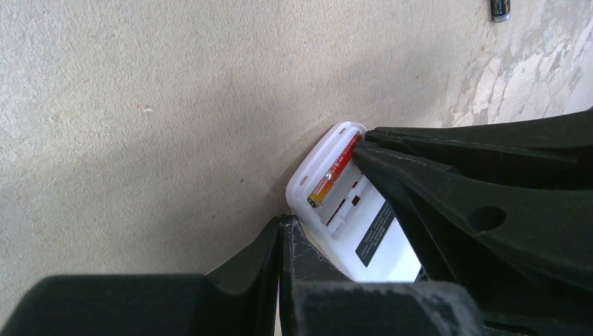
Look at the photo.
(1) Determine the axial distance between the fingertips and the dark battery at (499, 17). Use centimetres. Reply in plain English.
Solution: The dark battery at (499, 17) lies ahead of the gripper tips, along the gripper axis, by 12.6 cm.
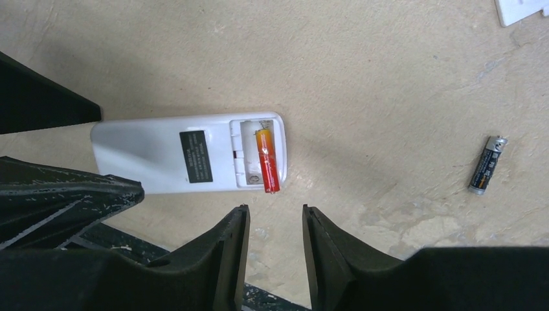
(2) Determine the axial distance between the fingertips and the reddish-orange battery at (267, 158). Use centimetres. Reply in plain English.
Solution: The reddish-orange battery at (267, 158) lies ahead of the gripper tips, along the gripper axis, by 4.6 cm.
